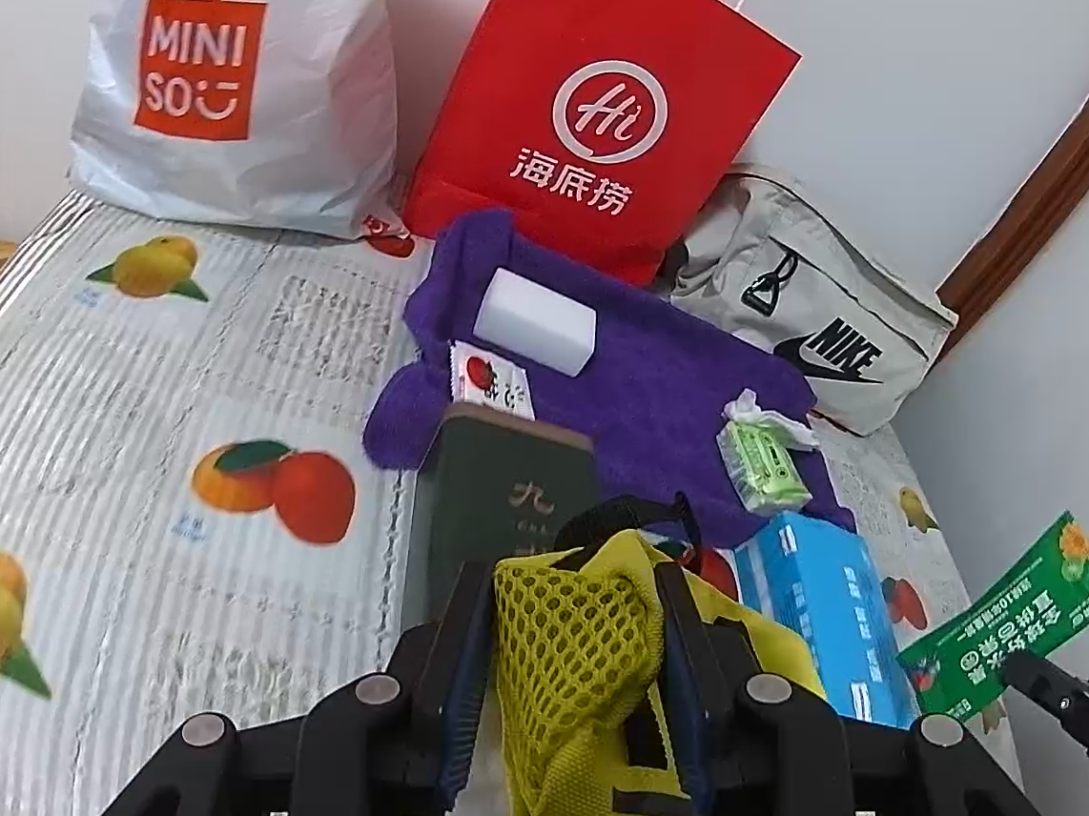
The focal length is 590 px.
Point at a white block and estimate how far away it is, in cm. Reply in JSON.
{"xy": [523, 316], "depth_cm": 38.5}
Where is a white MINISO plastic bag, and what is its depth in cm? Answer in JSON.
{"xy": [237, 96], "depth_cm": 25.1}
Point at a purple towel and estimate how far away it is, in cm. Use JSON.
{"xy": [662, 376], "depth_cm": 47.2}
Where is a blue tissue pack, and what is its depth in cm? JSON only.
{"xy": [805, 574], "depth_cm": 32.1}
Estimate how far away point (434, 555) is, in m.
0.217
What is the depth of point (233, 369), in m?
0.285
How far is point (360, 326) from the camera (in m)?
0.353
